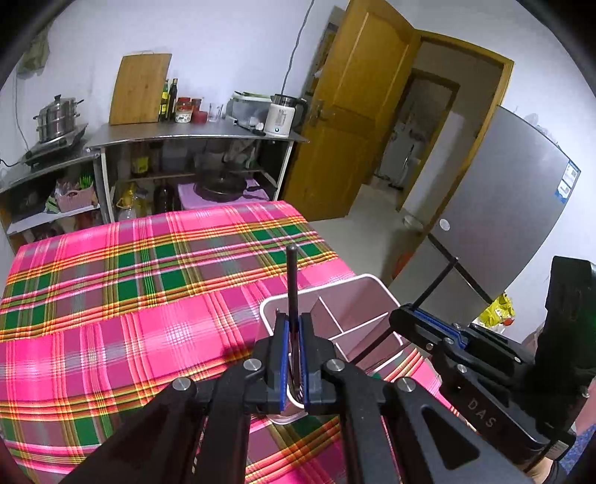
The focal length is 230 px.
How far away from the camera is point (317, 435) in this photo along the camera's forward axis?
0.226 metres

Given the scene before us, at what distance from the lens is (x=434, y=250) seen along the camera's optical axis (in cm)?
98.0

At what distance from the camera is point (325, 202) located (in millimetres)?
1881

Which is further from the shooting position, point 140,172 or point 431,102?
point 431,102

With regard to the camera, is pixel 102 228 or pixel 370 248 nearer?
pixel 102 228

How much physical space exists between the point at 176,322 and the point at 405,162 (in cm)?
416.8

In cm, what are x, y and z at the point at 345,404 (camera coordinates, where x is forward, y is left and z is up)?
(6.0, -1.5, -4.5)

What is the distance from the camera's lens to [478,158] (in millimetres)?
682

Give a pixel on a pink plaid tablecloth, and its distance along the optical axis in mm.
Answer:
[112,298], 268 mm

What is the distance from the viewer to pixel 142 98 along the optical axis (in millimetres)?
820

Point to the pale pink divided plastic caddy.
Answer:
(373,294)

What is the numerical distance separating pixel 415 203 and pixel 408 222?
371 millimetres

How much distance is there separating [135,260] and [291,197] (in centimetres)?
138.0

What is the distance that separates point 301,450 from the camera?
207 millimetres

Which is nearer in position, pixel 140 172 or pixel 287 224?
pixel 287 224

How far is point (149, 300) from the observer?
0.292 m

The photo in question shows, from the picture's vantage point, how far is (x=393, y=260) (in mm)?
1918

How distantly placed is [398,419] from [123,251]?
1.507 feet

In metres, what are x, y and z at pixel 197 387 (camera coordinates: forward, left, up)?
(0.067, 0.035, -0.045)

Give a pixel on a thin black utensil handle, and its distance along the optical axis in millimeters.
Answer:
[291, 276], 110 millimeters
